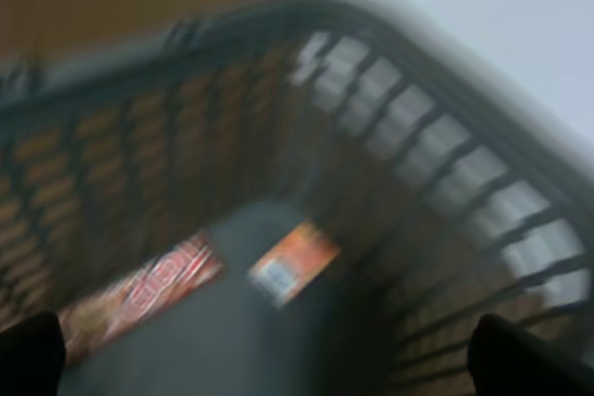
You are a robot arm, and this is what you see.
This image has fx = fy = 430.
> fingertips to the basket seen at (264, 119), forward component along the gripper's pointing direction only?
31.3cm
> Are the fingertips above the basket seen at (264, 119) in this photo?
no
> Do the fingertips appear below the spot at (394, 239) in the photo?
yes
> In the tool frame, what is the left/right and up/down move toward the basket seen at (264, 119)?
0.2cm left; 4.6cm down
